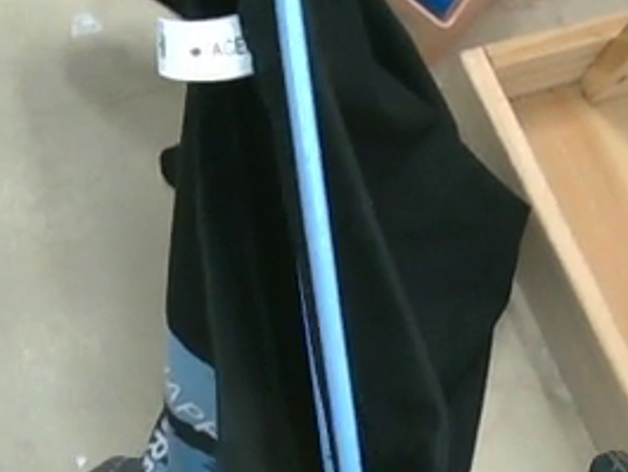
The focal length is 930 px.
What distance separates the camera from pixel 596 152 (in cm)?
58.3

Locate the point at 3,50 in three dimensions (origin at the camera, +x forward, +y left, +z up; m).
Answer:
(0.549, 0.173, 0.101)

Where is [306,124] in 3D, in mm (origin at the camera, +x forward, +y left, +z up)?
(220, 1, 25)

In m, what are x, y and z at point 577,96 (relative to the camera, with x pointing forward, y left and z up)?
(0.598, -0.167, 0.088)

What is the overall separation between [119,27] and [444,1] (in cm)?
19.4

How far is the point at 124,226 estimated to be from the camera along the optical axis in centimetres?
51.8

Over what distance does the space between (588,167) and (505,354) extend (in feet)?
0.449

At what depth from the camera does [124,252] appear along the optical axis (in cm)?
51.2

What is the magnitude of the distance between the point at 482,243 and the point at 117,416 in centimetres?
20.7

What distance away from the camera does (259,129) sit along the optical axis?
238mm

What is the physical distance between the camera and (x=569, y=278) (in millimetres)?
492

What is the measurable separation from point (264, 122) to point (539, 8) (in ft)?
1.447

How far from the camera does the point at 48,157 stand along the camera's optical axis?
0.527 m

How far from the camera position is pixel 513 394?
514 mm

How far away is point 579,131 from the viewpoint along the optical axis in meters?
0.588

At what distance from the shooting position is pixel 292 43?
0.221 m

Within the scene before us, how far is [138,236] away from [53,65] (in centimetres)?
11.3
